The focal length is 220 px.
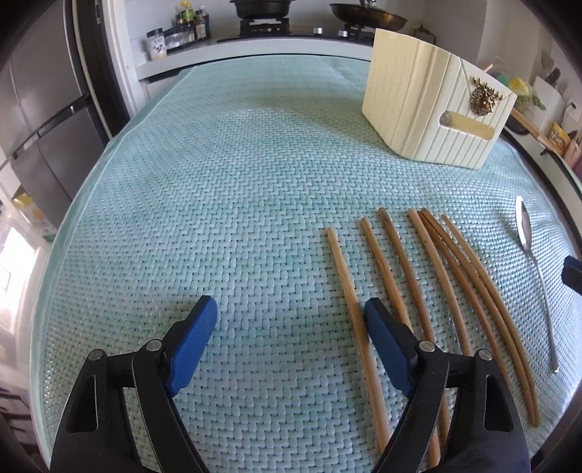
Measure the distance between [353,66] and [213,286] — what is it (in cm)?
60.2

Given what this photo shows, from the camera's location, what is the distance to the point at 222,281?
5.01 inches

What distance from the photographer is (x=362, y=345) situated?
0.104m

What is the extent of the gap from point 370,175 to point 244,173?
0.354 feet

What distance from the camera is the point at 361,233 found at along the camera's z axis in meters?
0.147

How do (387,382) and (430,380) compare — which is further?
(387,382)

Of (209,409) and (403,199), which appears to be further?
(403,199)

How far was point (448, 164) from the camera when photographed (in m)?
0.200

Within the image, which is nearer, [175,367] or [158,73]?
[175,367]

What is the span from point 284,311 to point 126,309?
0.103 m

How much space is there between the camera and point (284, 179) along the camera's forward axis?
17.4 centimetres

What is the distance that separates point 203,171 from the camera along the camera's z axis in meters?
0.181

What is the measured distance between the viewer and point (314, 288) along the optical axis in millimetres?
125

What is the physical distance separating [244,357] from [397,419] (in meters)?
0.090

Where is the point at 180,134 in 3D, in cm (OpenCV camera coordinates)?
(-12.8, -12.5, 22.1)

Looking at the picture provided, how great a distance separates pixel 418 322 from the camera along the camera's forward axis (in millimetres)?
112

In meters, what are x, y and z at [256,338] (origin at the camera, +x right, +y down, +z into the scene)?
(-0.017, 0.051, 0.109)

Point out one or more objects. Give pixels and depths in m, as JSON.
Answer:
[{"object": "teal woven mat", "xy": [218, 182], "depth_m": 0.173}]
